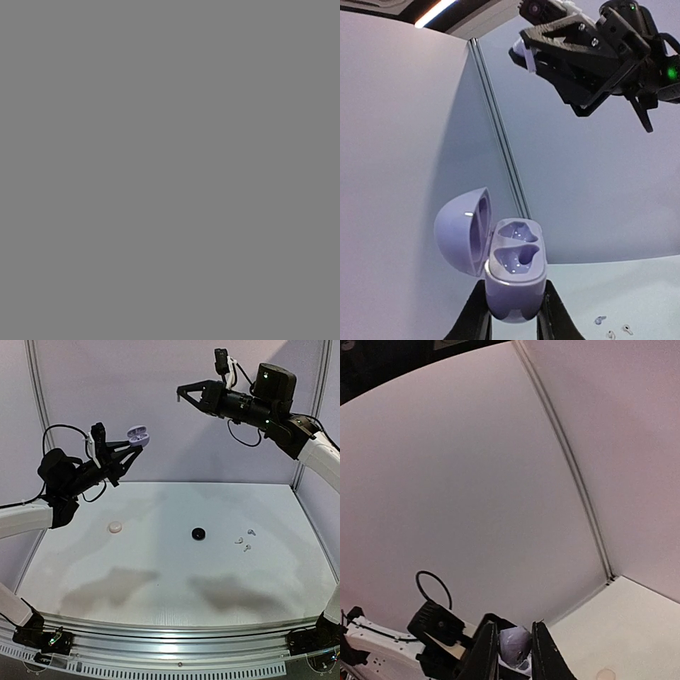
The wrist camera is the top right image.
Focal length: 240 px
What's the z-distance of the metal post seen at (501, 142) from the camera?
91.1 cm
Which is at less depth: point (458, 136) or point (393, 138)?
point (393, 138)
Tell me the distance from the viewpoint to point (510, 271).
7.1 cm
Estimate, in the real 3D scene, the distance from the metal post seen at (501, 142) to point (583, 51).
75.5 cm
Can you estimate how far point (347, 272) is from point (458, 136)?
50.0 cm
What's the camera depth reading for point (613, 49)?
16.9 cm
